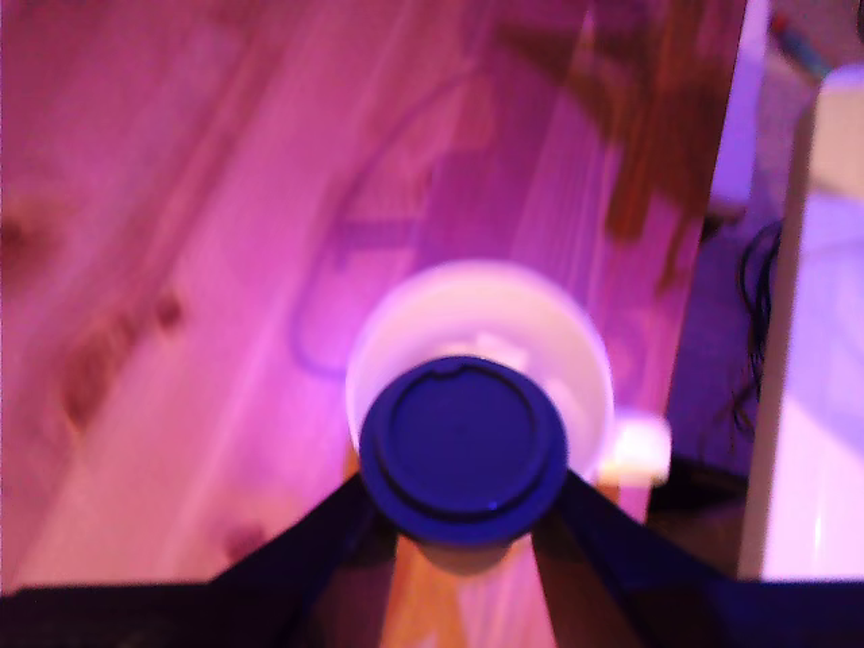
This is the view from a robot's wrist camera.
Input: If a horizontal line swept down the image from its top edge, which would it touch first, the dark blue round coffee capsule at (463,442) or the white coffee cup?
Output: the white coffee cup
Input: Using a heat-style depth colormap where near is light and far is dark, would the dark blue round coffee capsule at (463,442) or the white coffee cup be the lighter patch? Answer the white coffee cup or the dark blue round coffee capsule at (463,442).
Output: the dark blue round coffee capsule
